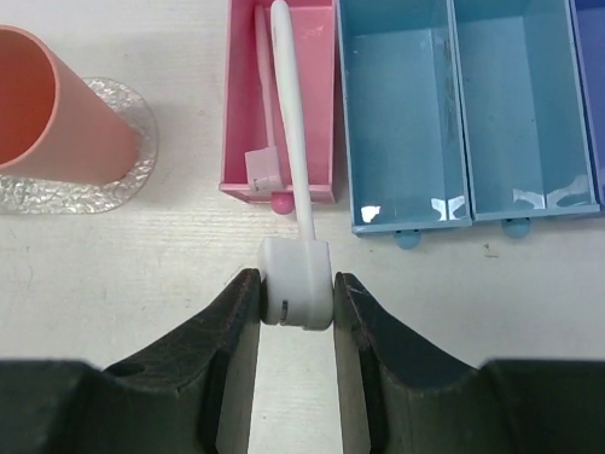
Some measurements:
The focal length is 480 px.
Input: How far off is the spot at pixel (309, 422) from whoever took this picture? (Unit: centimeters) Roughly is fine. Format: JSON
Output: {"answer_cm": 37}
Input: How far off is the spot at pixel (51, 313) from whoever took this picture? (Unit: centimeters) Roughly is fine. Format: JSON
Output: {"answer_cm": 40}
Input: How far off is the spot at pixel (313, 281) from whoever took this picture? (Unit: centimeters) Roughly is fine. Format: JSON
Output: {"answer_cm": 15}
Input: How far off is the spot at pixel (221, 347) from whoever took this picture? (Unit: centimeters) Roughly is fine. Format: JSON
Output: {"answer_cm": 8}
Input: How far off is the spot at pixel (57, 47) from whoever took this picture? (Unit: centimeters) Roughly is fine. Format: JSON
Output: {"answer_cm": 41}
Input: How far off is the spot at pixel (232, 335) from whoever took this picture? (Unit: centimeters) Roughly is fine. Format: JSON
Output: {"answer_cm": 9}
